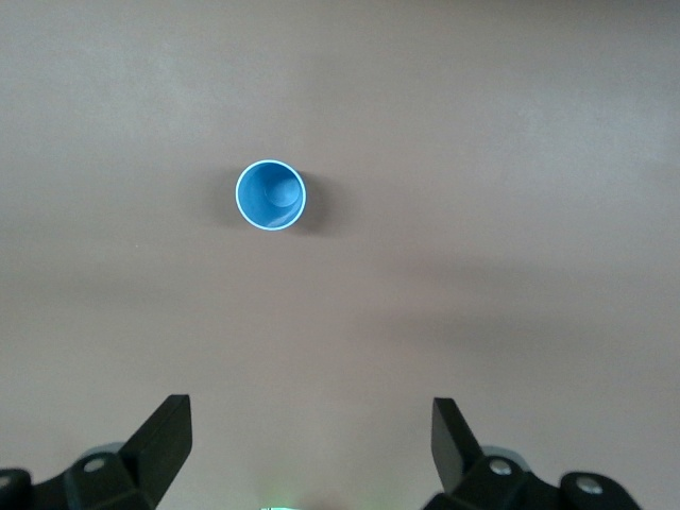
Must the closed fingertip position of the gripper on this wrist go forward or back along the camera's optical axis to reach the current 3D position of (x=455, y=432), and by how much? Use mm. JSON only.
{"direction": "back", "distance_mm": 42}

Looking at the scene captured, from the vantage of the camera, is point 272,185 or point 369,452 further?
point 369,452

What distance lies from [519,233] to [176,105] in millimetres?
498

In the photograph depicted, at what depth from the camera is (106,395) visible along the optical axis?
2.066ft

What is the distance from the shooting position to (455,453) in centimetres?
11.7

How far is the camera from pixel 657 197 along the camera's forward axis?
1.879ft

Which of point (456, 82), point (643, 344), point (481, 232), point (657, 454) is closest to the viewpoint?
point (456, 82)

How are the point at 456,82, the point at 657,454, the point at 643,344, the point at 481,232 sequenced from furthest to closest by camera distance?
the point at 657,454 → the point at 643,344 → the point at 481,232 → the point at 456,82

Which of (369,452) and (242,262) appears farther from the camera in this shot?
(369,452)

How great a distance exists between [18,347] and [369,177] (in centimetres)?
57.8

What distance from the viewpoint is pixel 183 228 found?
0.57 m

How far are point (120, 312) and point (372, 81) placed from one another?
483 mm

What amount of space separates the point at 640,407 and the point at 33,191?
960 mm

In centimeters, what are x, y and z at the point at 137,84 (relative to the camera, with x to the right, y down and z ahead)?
(-26.6, -22.3, 52.8)

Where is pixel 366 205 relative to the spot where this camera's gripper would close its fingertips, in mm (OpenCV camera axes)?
(43, -130, 406)

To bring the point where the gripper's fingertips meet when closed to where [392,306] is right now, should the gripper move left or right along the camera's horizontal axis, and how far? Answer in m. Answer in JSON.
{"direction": "right", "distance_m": 0.084}

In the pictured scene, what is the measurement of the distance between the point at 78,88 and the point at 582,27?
0.66 meters

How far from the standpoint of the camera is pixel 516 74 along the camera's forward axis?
0.53 metres

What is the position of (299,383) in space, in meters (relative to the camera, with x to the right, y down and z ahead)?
(-0.067, 0.194, 0.631)

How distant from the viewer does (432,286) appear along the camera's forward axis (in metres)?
0.60

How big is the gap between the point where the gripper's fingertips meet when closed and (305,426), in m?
0.53

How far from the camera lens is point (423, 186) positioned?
1.854ft

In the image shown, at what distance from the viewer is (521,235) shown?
583 mm

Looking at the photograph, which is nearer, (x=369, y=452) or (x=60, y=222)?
(x=60, y=222)

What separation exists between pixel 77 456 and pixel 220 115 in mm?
584

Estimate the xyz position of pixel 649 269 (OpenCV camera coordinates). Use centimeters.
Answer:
(45.0, 1.9, 59.7)

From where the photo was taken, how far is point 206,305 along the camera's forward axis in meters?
0.60
